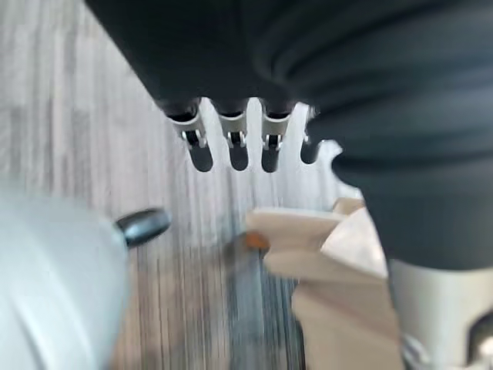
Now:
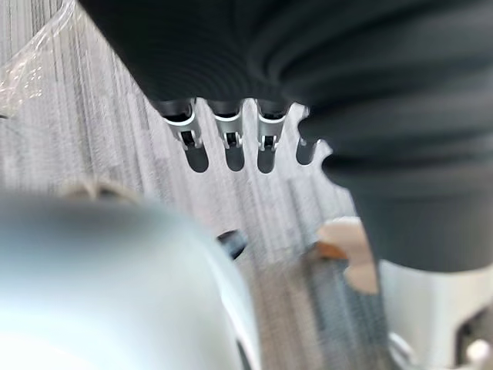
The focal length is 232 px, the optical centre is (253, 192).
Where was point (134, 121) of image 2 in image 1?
[57, 61]
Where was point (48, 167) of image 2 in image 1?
out of view
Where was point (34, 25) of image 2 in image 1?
out of view
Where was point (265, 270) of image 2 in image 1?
[184, 253]
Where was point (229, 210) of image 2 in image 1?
[158, 185]
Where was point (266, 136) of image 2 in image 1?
on the gripper
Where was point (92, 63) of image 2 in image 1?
out of view
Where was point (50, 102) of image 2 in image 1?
out of view
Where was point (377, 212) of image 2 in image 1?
on the gripper
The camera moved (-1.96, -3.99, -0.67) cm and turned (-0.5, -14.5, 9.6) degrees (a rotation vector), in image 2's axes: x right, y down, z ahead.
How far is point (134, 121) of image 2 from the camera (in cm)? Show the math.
In image 1: (57, 61)
Lens distortion: small
Corrected for the turn = (57, 61) rotated by (0.5, 14.5, -9.6) degrees = (126, 104)
Disparity in y = 104 − 121 = -17 px
Pixels from centre = 104 − 192 = -88 px
Depth = (focal length × move down − pixels from centre × move ahead) ÷ disparity = (232 × (-3.99) − (-88) × (-0.67)) ÷ (-17) = (-925.68 − 58.96) ÷ (-17) = -984.64 ÷ (-17) = 57.9 cm
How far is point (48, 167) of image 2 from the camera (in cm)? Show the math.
In image 1: out of view, so can't triangulate
Depth by eye ≈ 53.5 cm
